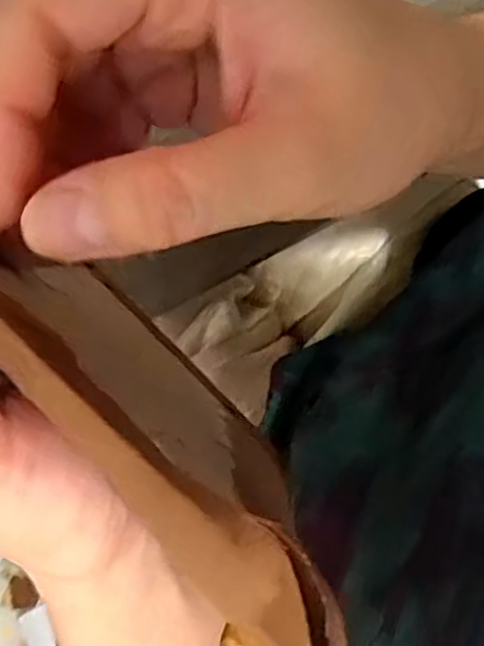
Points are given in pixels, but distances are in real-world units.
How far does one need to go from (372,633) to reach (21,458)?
0.484ft

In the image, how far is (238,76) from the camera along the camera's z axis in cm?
15.2

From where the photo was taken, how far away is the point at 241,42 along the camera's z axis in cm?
14.8

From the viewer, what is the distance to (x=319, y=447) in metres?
0.36

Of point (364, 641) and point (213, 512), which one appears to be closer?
point (213, 512)

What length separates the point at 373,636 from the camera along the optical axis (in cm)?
24.2

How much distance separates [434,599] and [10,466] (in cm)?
14.7

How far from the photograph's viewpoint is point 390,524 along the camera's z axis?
0.27 metres

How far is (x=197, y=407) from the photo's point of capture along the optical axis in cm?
25.0

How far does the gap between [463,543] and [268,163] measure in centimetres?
15.4

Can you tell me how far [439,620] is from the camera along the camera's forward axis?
0.22m

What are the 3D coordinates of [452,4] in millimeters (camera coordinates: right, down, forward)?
(122, -186, 404)

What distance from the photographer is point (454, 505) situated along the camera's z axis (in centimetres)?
24.9

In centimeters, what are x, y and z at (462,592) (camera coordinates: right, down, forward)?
(6.7, 8.2, 22.5)

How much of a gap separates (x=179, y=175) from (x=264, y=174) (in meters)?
0.02

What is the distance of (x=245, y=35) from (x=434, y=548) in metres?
0.18

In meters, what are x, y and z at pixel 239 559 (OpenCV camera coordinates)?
(-0.001, 0.046, 0.142)

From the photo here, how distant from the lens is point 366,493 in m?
0.31
